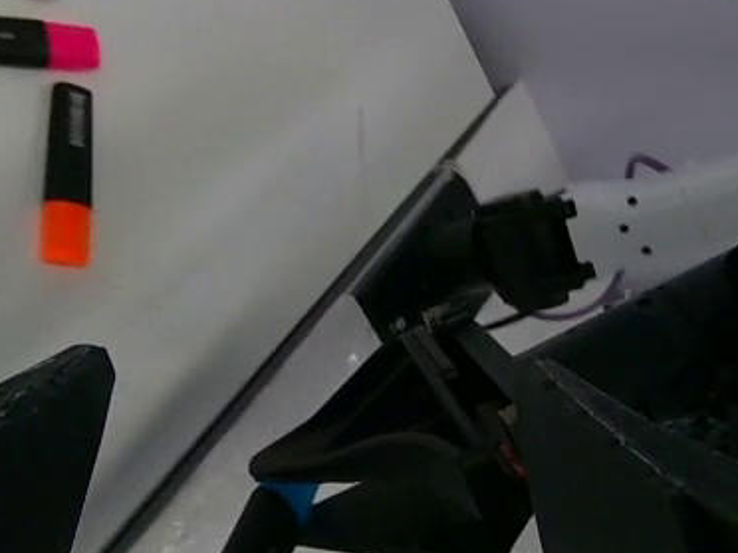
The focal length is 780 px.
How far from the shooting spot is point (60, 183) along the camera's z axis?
41.9 centimetres

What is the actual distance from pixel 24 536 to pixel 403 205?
579 mm

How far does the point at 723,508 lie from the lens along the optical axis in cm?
7.6

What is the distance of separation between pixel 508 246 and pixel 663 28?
0.335 m

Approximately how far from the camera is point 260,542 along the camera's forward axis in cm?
27.0

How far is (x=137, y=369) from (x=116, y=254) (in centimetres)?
6.9

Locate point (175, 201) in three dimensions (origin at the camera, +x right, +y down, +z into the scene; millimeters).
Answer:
(-123, -48, 493)

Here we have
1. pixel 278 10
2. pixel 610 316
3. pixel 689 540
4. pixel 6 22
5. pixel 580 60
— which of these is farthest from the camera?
pixel 580 60

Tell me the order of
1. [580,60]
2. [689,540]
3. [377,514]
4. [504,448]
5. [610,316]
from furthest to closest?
[580,60], [377,514], [610,316], [504,448], [689,540]

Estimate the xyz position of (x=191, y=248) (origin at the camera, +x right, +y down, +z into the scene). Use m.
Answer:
(-0.114, -0.018, 0.496)

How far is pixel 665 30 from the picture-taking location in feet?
2.473

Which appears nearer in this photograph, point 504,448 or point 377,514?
point 504,448

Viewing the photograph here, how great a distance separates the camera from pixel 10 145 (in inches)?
16.34

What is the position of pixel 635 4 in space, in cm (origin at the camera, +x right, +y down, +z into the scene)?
(25.4, -26.0, 75.2)

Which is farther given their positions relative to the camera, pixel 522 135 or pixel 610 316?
pixel 522 135

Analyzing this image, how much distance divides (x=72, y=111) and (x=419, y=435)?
305mm

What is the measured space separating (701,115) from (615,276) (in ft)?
1.044

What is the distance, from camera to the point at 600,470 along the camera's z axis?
103 millimetres

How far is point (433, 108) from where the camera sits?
73.9 centimetres

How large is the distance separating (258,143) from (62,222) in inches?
6.99

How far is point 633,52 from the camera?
780 mm

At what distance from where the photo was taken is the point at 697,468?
0.297 ft

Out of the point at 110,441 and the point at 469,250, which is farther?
the point at 469,250
